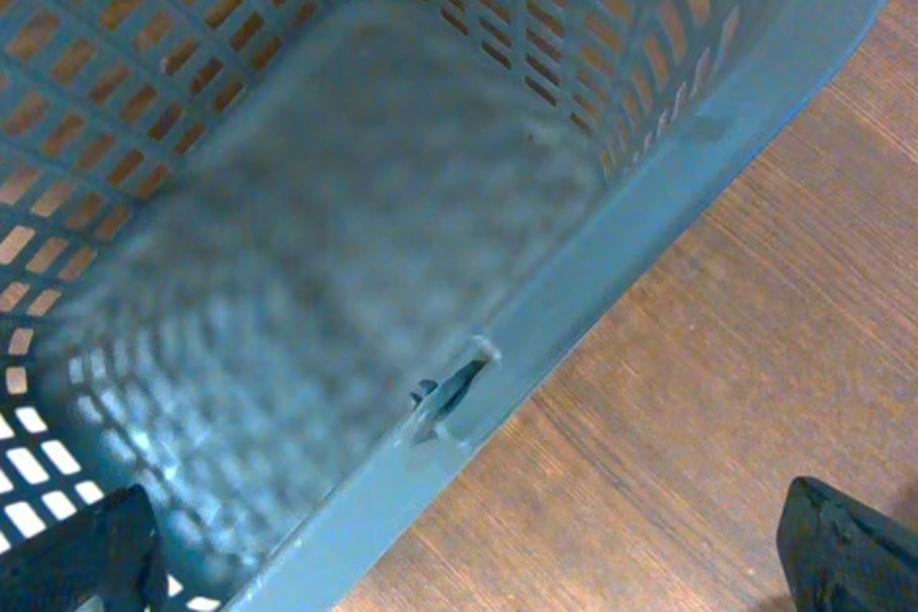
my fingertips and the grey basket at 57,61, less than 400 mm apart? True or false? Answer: True
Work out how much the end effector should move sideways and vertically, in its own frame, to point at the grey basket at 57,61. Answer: Left by 195 mm / up by 41 mm
